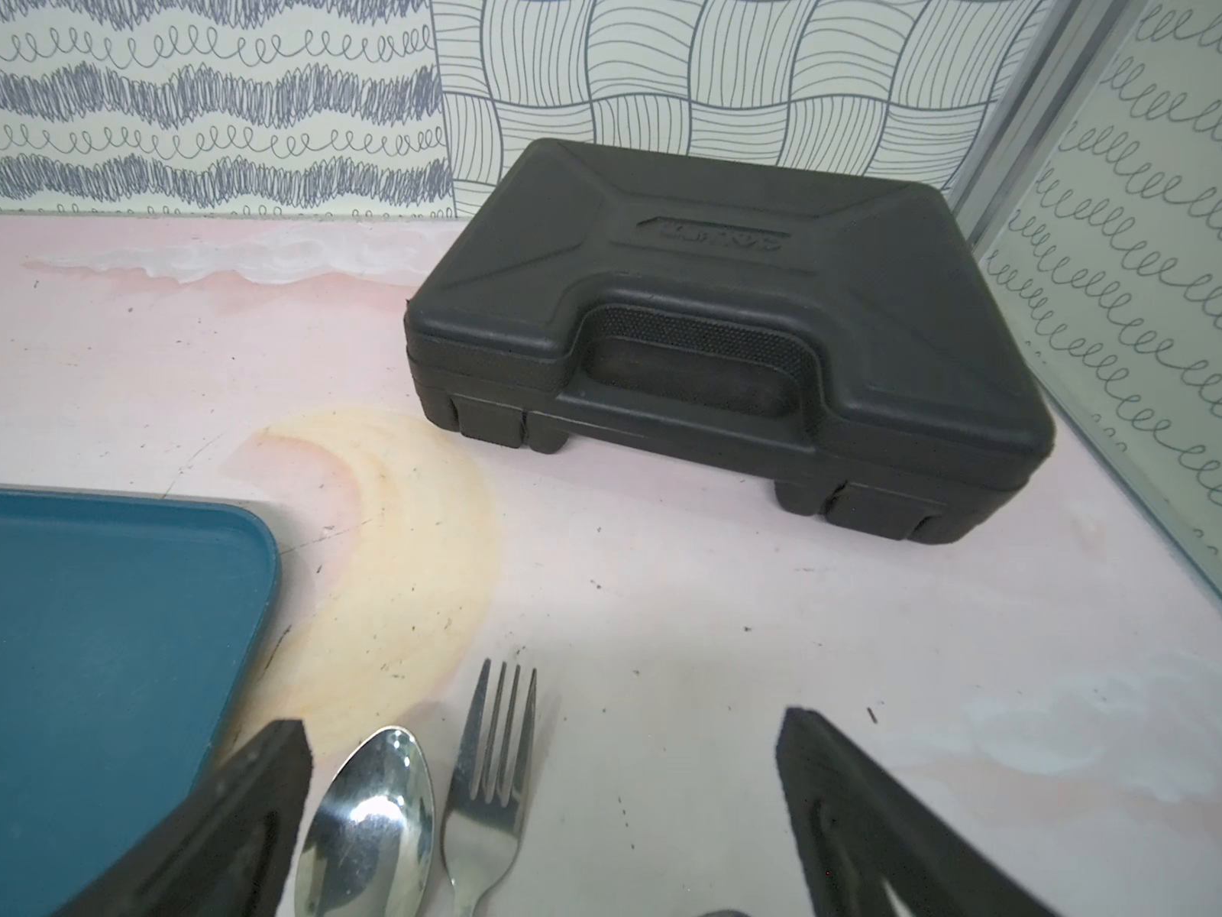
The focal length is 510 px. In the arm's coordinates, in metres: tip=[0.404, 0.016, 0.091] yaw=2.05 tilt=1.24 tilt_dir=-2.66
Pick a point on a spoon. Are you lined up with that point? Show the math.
Spoon: pixel (366, 818)
Where the gripper would land if lowered vertically: (538, 830)
Gap right in the picture ~ -0.046 m
Gap up in the picture ~ -0.001 m
Picture right, in the arm's axes = (cos(yaw), sin(yaw)) = (cos(2.05), sin(2.05)) = (-0.461, 0.887)
Picture up, in the arm's axes = (-sin(yaw), cos(yaw)) = (-0.887, -0.461)
Move = gap right * picture right + gap up * picture up = -0.046 * (-0.461, 0.887) + (-0.001) * (-0.887, -0.461) = (0.022, -0.040) m
Goal = tip + move = (0.404, 0.016) + (0.022, -0.040) = (0.426, -0.024) m
Distance to move = sqrt(0.022**2 + (-0.040)**2) = 0.046 m
Lined up (within 0.02 m)? 0.046 >= 0.02, so no
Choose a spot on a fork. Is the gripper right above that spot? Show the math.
Fork: pixel (493, 763)
Where the gripper would land if lowered vertically: (538, 830)
Gap right in the picture ~ -0.014 m
Gap up in the picture ~ 0.015 m
Picture right, in the arm's axes = (cos(yaw), sin(yaw)) = (cos(2.05), sin(2.05)) = (-0.461, 0.887)
Picture up, in the arm's axes = (-sin(yaw), cos(yaw)) = (-0.887, -0.461)
Move = gap right * picture right + gap up * picture up = -0.014 * (-0.461, 0.887) + 0.015 * (-0.887, -0.461) = (-0.007, -0.019) m
Goal = tip + move = (0.404, 0.016) + (-0.007, -0.019) = (0.397, -0.003) m
Distance to move = sqrt((-0.007)**2 + (-0.019)**2) = 0.02025 m
Lined up (within 0.02 m)? 0.02025 >= 0.02, so no
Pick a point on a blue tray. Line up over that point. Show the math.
Blue tray: pixel (49, 636)
Where the gripper would land if lowered vertically: (538, 830)
Gap right in the picture ~ -0.175 m
Gap up in the picture ~ 0.050 m
Picture right, in the arm's axes = (cos(yaw), sin(yaw)) = (cos(2.05), sin(2.05)) = (-0.461, 0.887)
Picture up, in the arm's axes = (-sin(yaw), cos(yaw)) = (-0.887, -0.461)
Move = gap right * picture right + gap up * picture up = -0.175 * (-0.461, 0.887) + 0.050 * (-0.887, -0.461) = (0.036, -0.178) m
Goal = tip + move = (0.404, 0.016) + (0.036, -0.178) = (0.440, -0.162) m
Distance to move = sqrt(0.036**2 + (-0.178)**2) = 0.182 m
Lined up before the move (within 0.02 m)? 0.182 >= 0.02, so no
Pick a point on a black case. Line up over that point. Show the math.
Black case: pixel (725, 319)
Where the gripper would land if lowered vertically: (538, 830)
Gap right in the picture ~ 0.074 m
Gap up in the picture ~ 0.152 m
Picture right, in the arm's axes = (cos(yaw), sin(yaw)) = (cos(2.05), sin(2.05)) = (-0.461, 0.887)
Picture up, in the arm's axes = (-sin(yaw), cos(yaw)) = (-0.887, -0.461)
Move = gap right * picture right + gap up * picture up = 0.074 * (-0.461, 0.887) + 0.152 * (-0.887, -0.461) = (-0.169, -0.004) m
Goal = tip + move = (0.404, 0.016) + (-0.169, -0.004) = (0.235, 0.012) m
Distance to move = sqrt((-0.169)**2 + (-0.004)**2) = 0.169 m
Lined up before the move (within 0.02 m)? 0.169 >= 0.02, so no
